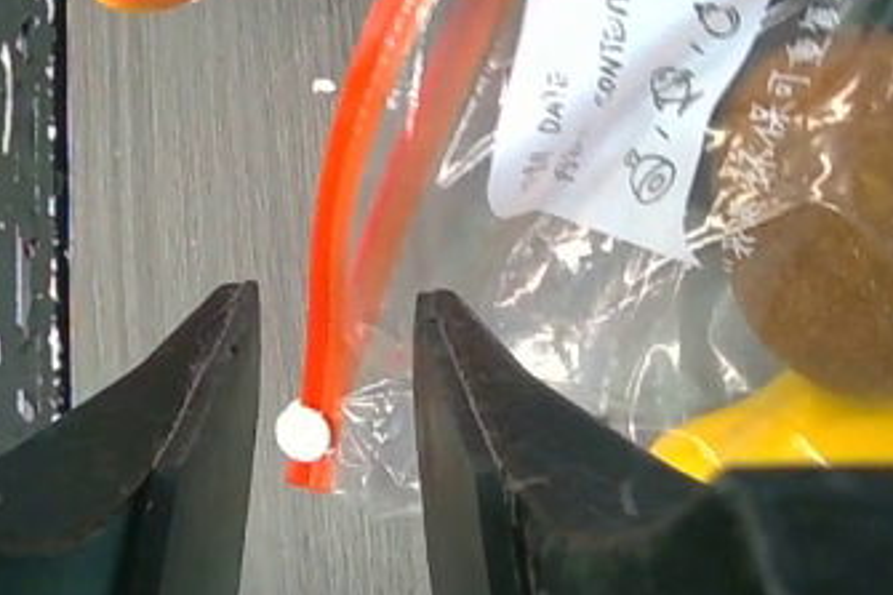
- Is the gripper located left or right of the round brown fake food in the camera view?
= left
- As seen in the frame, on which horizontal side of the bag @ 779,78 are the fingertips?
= left
